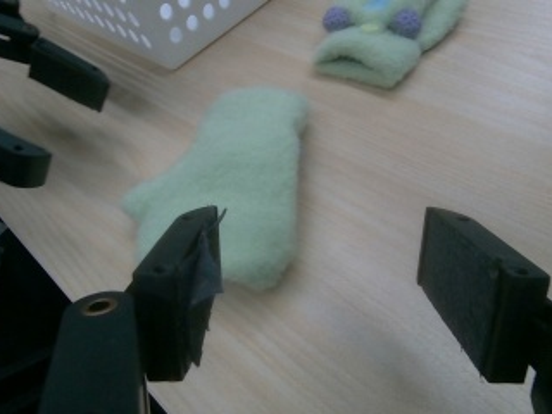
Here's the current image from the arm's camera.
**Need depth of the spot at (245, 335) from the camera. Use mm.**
148 mm

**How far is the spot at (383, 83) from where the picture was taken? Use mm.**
207 mm

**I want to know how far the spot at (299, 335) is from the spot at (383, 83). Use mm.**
143 mm

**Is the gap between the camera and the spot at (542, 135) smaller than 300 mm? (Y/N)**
Y

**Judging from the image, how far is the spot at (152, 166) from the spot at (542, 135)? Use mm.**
200 mm

